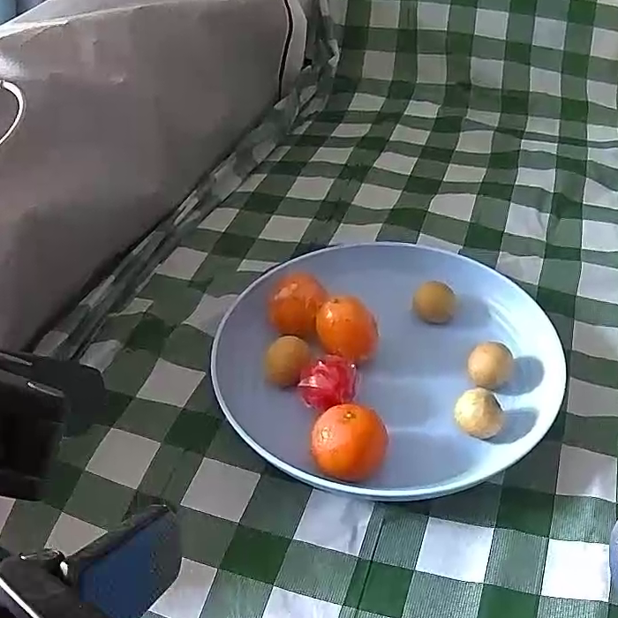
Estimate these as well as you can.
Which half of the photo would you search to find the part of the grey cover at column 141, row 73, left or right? left
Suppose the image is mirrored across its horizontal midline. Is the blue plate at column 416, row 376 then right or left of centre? right
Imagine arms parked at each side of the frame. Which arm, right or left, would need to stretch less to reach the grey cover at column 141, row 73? left
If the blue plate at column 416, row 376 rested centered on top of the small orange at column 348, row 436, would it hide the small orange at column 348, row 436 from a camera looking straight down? yes
